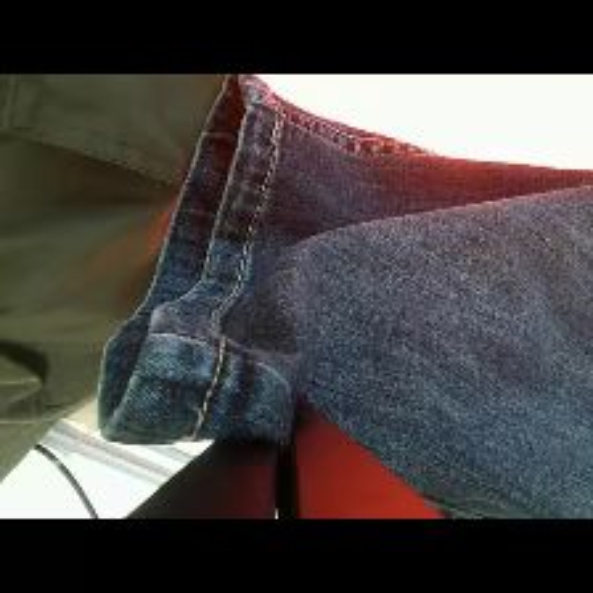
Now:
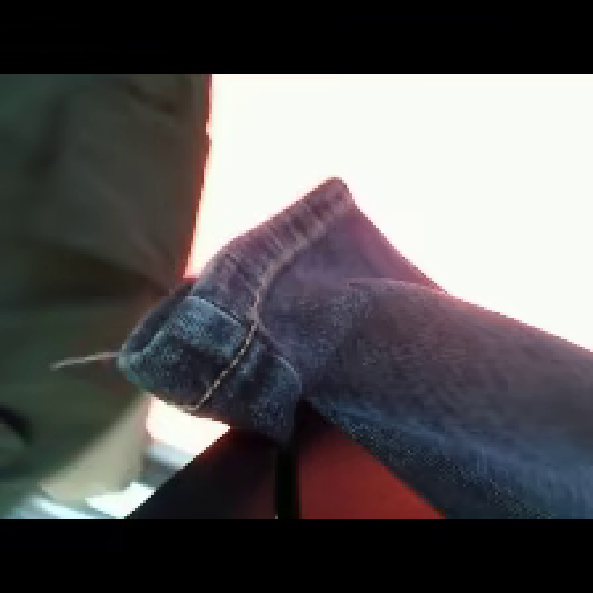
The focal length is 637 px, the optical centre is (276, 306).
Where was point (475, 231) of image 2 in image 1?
[581, 124]
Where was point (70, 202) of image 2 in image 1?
[58, 96]
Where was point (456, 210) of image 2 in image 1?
[559, 96]
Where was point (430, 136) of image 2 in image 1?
out of view
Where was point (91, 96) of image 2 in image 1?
out of view
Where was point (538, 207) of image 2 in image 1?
out of view
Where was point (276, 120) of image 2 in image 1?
out of view
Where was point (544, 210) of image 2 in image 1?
out of view
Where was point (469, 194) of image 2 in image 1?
out of view
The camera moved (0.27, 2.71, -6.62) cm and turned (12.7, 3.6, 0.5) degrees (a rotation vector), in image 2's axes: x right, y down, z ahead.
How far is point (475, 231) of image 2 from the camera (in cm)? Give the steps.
Match in image 1: (581, 124)
Lens distortion: small
With the camera's turn undone = (581, 124) rotated by (-12.7, -3.6, -0.5) degrees = (522, 270)
Parallax in x = 522 - 475 = 47 px
Pixels from centre = 522 - 276 = 246 px
Depth = (focal length * move right - pixels from centre * move ahead) / parallax = (637 * 0.27 - 246 * (-6.62)) / 47 = (171.99 - (-1628.52)) / 47 = 1800.51 / 47 = 38.3 cm
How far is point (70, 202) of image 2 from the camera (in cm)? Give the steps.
Match in image 1: (58, 96)
Lens distortion: small
With the camera's turn undone = (58, 96) rotated by (-12.7, -3.6, -0.5) degrees = (22, 243)
Parallax in x = 22 - 70 = -48 px
Pixels from centre = 22 - 276 = -254 px
Depth = (focal length * move right - pixels from centre * move ahead) / parallax = (637 * 0.27 - (-254) * (-6.62)) / (-48) = (171.99 - 1681.48) / (-48) = -1509.49 / (-48) = 31.4 cm
